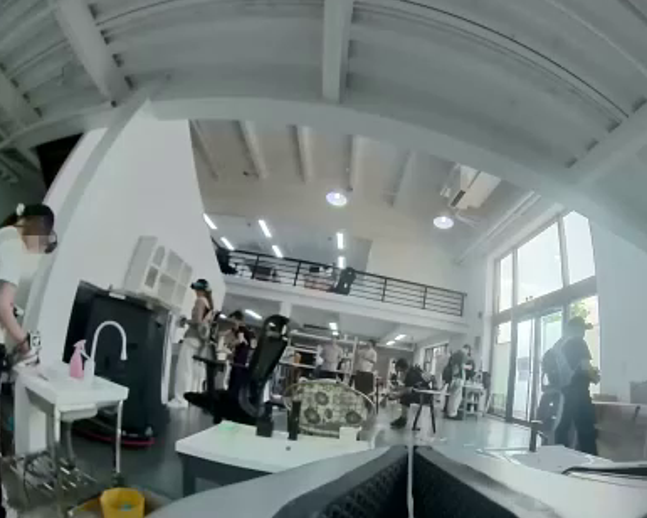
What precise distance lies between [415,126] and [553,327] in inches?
173.70

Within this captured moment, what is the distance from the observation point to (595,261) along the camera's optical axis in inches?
92.46

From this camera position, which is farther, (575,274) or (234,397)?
(575,274)

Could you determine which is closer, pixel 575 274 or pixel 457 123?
pixel 457 123

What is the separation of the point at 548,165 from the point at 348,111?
147.4 cm

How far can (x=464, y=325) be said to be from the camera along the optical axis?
17.938 feet

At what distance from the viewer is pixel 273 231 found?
7.463 metres

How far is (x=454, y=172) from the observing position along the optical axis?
5.156 meters

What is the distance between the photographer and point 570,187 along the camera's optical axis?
135.0 centimetres

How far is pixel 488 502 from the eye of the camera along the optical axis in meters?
0.039

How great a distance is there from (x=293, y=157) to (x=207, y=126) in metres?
2.320

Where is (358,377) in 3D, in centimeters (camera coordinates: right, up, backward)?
(57.9, -221.1, -441.8)

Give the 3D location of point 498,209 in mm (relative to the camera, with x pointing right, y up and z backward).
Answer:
(4086, 1426, -5280)

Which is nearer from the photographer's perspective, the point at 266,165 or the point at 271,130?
the point at 271,130

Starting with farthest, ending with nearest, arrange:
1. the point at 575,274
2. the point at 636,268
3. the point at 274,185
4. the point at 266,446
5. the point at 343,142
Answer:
the point at 274,185, the point at 343,142, the point at 575,274, the point at 636,268, the point at 266,446

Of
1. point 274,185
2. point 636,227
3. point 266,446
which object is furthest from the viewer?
point 274,185

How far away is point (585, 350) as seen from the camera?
4.207ft

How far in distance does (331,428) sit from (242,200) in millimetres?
7321

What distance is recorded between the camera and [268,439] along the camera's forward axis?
92.6 cm

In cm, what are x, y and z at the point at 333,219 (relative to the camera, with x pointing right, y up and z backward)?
(25.4, 107.1, -712.2)

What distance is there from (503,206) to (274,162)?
6.124m

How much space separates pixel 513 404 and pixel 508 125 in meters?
5.147

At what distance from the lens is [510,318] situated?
456.3 cm
